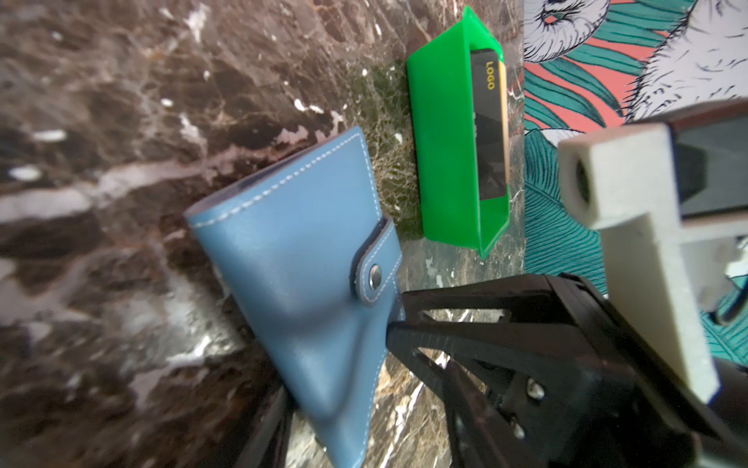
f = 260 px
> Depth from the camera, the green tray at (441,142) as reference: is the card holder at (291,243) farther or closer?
Closer
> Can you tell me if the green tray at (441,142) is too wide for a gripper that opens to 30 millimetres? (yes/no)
Yes
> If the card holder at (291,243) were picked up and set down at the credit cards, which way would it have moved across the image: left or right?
Right
